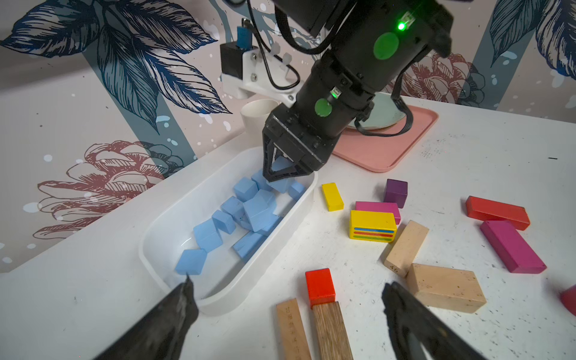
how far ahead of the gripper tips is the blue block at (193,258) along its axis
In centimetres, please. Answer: Approximately 14.5 centimetres.
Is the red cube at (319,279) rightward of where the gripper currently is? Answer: Yes.
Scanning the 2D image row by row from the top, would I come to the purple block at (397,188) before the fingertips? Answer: Yes.
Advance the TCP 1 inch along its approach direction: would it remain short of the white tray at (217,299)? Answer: Yes.
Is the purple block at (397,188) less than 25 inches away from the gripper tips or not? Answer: Yes.
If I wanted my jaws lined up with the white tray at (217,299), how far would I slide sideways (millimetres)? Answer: 67 millimetres left.
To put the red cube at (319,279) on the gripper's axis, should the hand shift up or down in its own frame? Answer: Down.
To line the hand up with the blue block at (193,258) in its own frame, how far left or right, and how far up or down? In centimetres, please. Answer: 13.3 centimetres left, 13.9 centimetres down.
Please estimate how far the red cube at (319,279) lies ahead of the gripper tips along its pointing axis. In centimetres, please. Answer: Approximately 9.4 centimetres.
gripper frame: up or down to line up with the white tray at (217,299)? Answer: Down.
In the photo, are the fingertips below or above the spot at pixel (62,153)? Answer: Below.
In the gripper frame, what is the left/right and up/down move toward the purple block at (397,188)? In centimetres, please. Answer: 17.1 centimetres right, 6.9 centimetres down.
